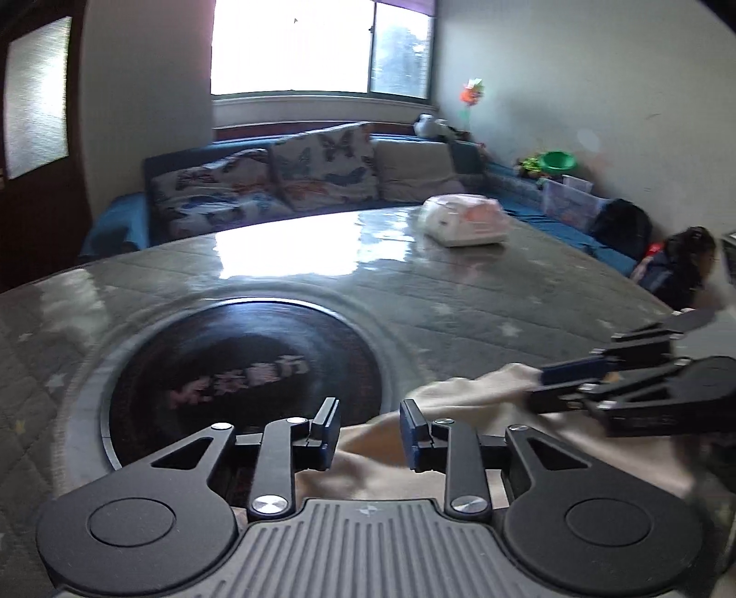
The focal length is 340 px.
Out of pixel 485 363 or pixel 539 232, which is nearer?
pixel 485 363

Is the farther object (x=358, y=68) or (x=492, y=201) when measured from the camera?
(x=358, y=68)

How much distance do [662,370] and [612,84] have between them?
7.879 feet

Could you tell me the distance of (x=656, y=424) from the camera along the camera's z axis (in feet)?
0.382

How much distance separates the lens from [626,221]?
1.483 m

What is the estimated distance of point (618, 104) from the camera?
1.380 m

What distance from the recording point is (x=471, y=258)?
0.454 m

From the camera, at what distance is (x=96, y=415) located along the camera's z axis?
0.193 metres

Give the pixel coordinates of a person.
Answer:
(685, 267)

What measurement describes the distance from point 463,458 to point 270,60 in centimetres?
289.9

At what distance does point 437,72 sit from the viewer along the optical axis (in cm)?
255.2

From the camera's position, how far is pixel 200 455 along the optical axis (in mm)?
80

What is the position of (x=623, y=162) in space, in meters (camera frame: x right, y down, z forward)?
(1.588, -1.012, 1.521)

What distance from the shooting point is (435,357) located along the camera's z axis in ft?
0.911

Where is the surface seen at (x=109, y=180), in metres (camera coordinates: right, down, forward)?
(-1.384, -0.763, 1.301)

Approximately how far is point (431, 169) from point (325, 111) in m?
1.031

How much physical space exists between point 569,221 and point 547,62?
4.098ft

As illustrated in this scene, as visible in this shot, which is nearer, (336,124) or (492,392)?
(492,392)
